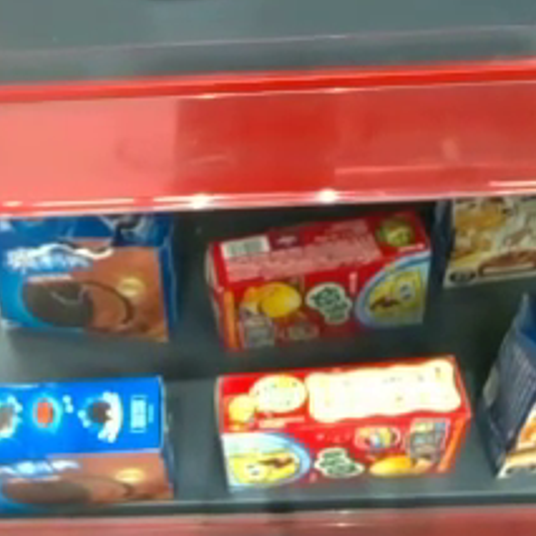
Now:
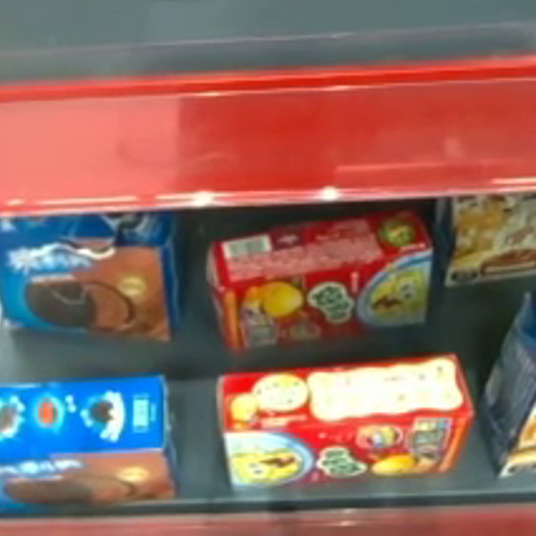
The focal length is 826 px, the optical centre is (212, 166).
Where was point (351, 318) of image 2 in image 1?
[349, 319]
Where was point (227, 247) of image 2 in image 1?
[226, 248]
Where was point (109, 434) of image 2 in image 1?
[106, 434]
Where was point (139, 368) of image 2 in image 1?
[137, 369]
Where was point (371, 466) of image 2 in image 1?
[368, 467]
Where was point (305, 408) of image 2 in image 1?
[303, 410]
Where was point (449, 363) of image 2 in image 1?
[447, 364]
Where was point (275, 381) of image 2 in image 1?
[273, 382]
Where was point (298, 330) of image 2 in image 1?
[296, 331]
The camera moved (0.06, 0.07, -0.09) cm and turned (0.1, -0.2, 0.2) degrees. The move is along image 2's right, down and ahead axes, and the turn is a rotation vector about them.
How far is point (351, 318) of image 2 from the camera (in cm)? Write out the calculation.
Match in image 1: (349, 319)
Lens distortion: small
With the camera's turn undone = (349, 319) rotated by (-0.1, 0.2, -0.2) degrees = (353, 320)
Disparity in x = 353 - 351 = 2 px, too small to triangulate
Depth by eye ~ 55.1 cm
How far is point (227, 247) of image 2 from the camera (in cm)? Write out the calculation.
Match in image 1: (226, 248)
Lens distortion: small
With the camera's turn undone = (226, 248) rotated by (-0.1, 0.2, -0.2) degrees = (229, 249)
Disparity in x = 229 - 227 = 2 px, too small to triangulate
Depth by eye ~ 52.3 cm
